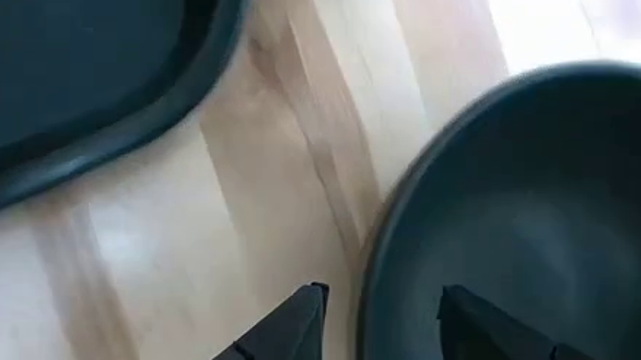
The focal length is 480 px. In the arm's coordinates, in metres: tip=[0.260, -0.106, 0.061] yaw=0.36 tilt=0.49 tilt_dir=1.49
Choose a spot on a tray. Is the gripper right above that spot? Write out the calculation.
Tray: at (44, 77)
Going straight down, the gripper lands at: (330, 295)
Error right in the picture ≈ -0.100 m
Error up in the picture ≈ 0.073 m
Picture right, in the arm's axes = (cos(yaw), sin(yaw)) = (cos(0.36), sin(0.36)) = (0.936, 0.352)
Picture up, in the arm's axes = (-sin(yaw), cos(yaw)) = (-0.352, 0.936)
Move = error right × picture right + error up × picture up = -0.100 × (0.936, 0.352) + 0.073 × (-0.352, 0.936) = (-0.119, 0.033) m
Target = tip + move = (0.260, -0.106) + (-0.119, 0.033) = (0.141, -0.073) m
Distance to move = √((-0.119)² + 0.033²) = 0.123 m
Lined up (within 0.02 m)? 0.123 ≥ 0.02, so no
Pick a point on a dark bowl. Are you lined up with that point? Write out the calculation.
Dark bowl: at (583, 261)
Going straight down, the gripper lands at: (330, 295)
Error right in the picture ≈ 0.098 m
Error up in the picture ≈ 0.013 m
Picture right, in the arm's axes = (cos(yaw), sin(yaw)) = (cos(0.36), sin(0.36)) = (0.936, 0.352)
Picture up, in the arm's axes = (-sin(yaw), cos(yaw)) = (-0.352, 0.936)
Move = error right × picture right + error up × picture up = 0.098 × (0.936, 0.352) + 0.013 × (-0.352, 0.936) = (0.087, 0.047) m
Target = tip + move = (0.260, -0.106) + (0.087, 0.047) = (0.347, -0.059) m
Distance to move = √(0.087² + 0.047²) = 0.099 m
Lined up (within 0.02 m)? 0.099 ≥ 0.02, so no
